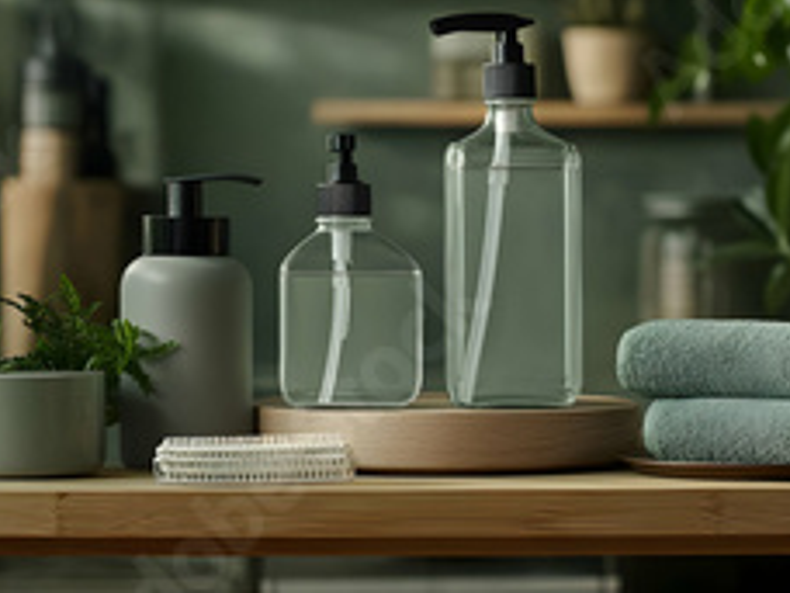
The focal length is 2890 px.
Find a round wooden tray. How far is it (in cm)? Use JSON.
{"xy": [472, 435], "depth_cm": 173.0}
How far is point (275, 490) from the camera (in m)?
1.658
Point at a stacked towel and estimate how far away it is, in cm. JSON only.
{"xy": [760, 390], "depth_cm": 173.4}
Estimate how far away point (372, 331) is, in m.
1.797
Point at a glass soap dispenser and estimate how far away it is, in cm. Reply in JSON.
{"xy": [511, 241], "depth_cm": 177.3}
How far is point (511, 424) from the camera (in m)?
1.733
